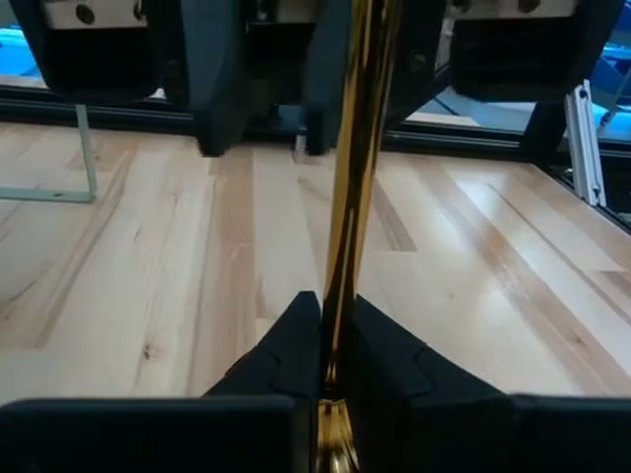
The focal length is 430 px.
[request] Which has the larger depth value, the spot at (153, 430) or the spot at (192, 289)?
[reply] spot at (192, 289)
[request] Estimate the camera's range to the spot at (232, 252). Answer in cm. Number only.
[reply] 31
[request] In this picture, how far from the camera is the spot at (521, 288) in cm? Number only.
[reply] 33
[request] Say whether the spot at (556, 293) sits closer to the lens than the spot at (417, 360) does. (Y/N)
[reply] N
